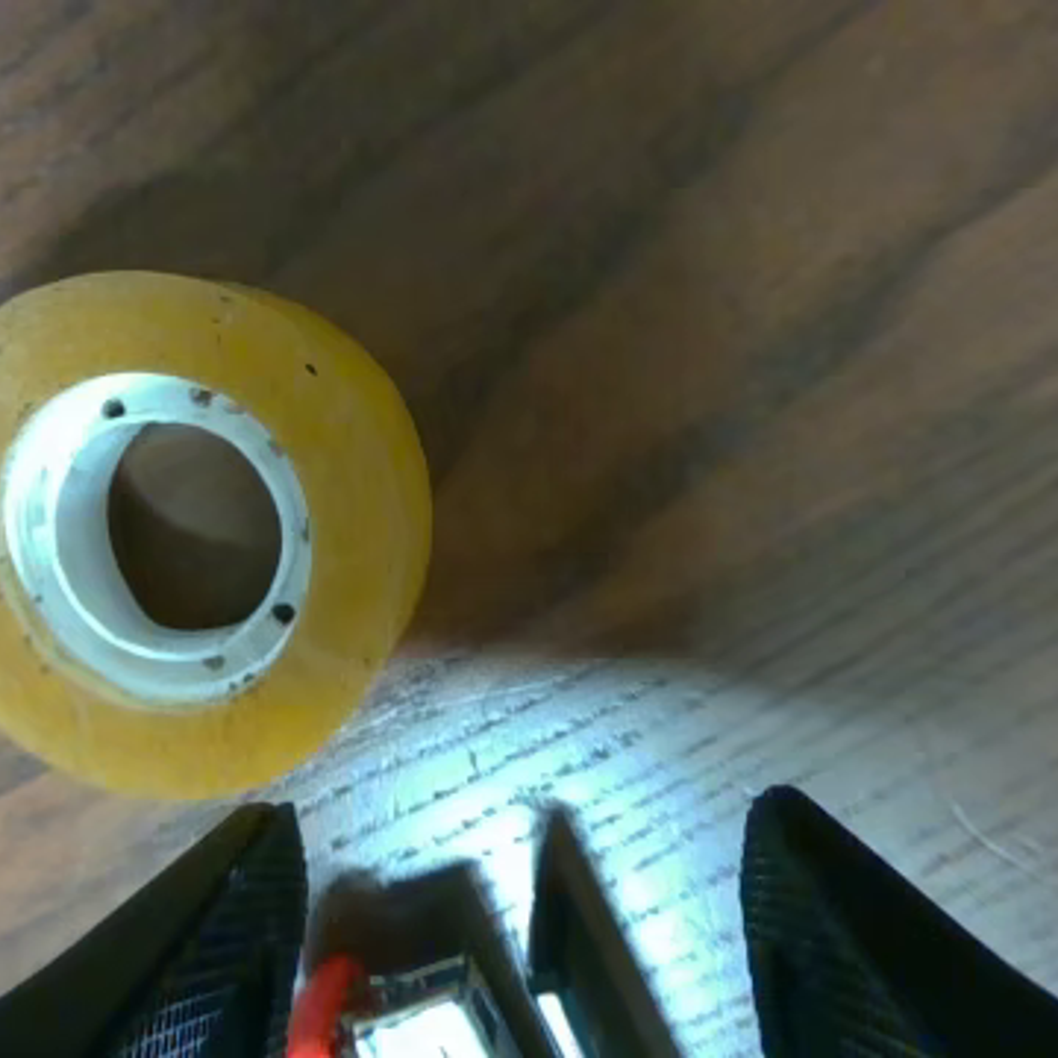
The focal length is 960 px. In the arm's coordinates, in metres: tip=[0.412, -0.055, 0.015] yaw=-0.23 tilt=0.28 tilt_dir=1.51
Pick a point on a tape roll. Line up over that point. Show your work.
Tape roll: at (166, 709)
Going straight down, the gripper lands at: (529, 769)
Error right in the image ≈ -0.038 m
Error up in the image ≈ 0.014 m
Image right, in the arm's axes = (cos(yaw), sin(yaw)) = (cos(-0.23), sin(-0.23)) = (0.974, -0.228)
Image up, in the arm's axes = (-sin(yaw), cos(yaw)) = (0.228, 0.974)
Move = error right · image right + error up · image up = -0.038 · (0.974, -0.228) + 0.014 · (0.228, 0.974) = (-0.034, 0.022) m
Target = tip + move = (0.412, -0.055) + (-0.034, 0.022) = (0.378, -0.033) m
Length of the move = √((-0.034)² + 0.022²) = 0.040 m
Lined up already (within 0.02 m)? 0.040 ≥ 0.02, so no
